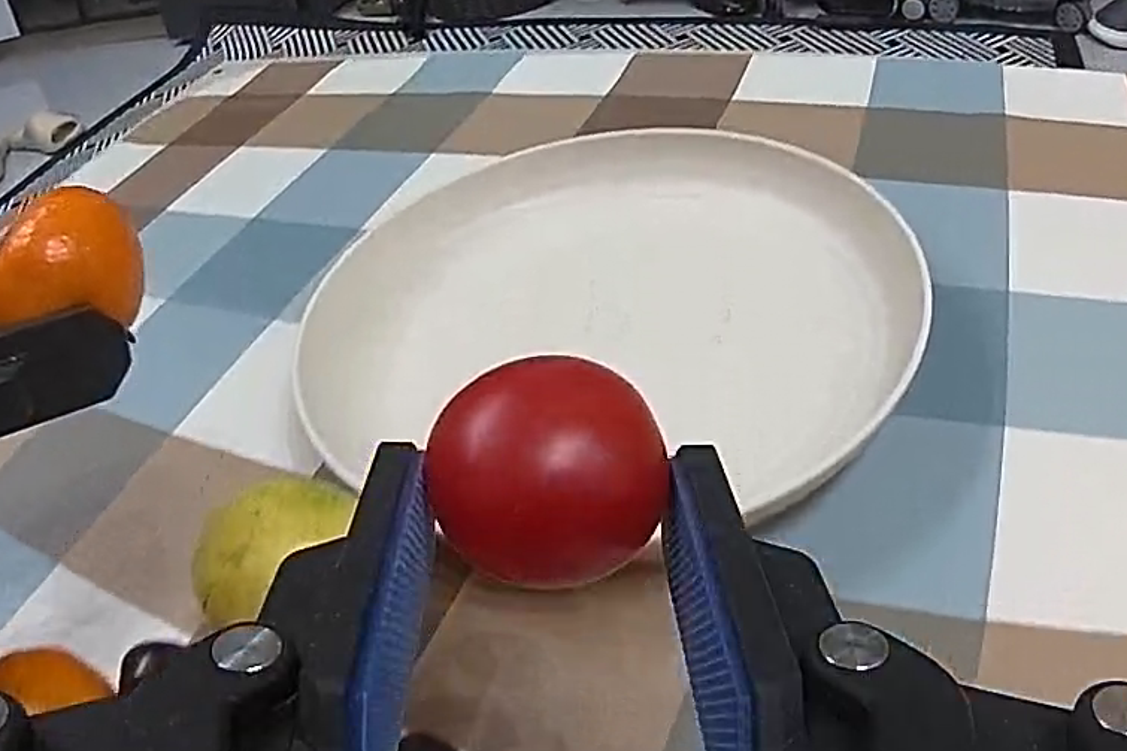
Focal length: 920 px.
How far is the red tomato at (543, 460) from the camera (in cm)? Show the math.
Actual size: about 3.3 cm
Edge pixels: (528, 358), (564, 589)
Size in pixels = sqrt((564 - 528)^2 + (589 - 358)^2) = 234 px
Distance from the camera = focal length * actual size / size in pixels = 920 * 3.3 / 234 = 13.0 cm
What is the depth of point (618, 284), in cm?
34.6
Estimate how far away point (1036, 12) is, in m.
1.690
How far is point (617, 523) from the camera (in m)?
0.120
